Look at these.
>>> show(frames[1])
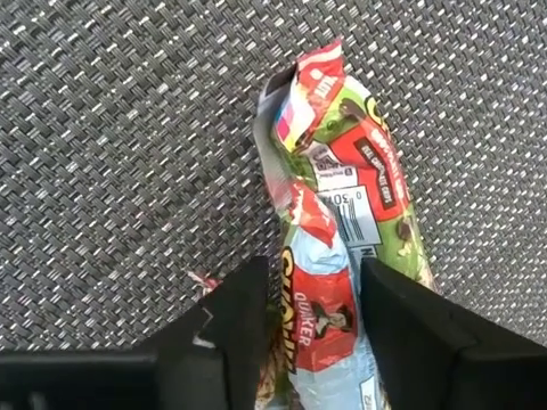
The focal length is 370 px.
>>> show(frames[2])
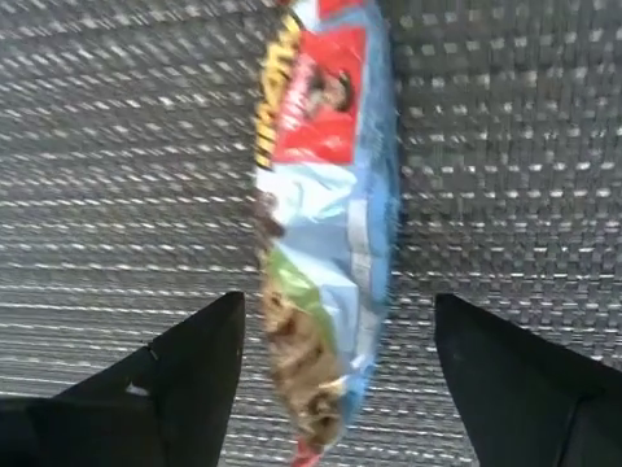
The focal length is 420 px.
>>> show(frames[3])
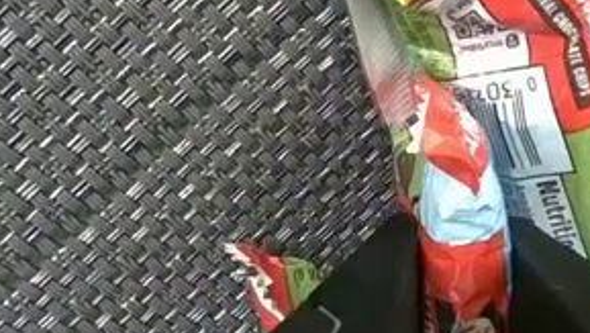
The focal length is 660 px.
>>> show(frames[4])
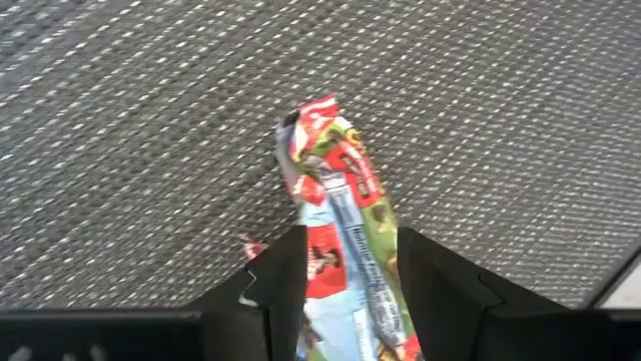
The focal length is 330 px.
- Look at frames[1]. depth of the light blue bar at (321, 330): 9.1 centimeters
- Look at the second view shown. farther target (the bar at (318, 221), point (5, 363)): point (5, 363)
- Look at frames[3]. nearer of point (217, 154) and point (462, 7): point (462, 7)
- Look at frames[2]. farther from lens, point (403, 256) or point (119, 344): point (119, 344)
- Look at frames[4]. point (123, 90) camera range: 13.0 centimeters
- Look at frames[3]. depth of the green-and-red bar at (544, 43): 9.2 centimeters
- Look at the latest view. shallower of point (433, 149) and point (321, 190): point (321, 190)
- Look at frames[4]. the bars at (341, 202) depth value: 14.0 centimeters
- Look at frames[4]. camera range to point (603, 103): 20.0 centimeters
